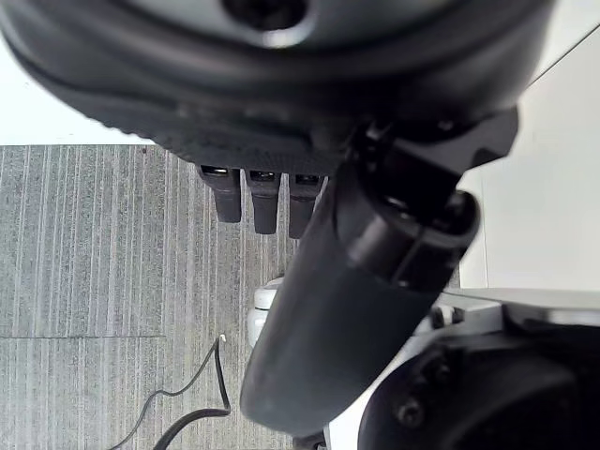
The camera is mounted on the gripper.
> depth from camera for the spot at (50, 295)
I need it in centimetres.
61.9 centimetres
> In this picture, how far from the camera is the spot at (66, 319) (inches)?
24.2 inches
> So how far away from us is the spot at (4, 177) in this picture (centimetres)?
64.0 centimetres
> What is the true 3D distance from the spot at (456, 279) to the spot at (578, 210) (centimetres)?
32.7 centimetres
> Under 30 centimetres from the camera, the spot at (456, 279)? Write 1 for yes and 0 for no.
0
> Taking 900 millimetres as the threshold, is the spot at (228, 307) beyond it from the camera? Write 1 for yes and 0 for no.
0
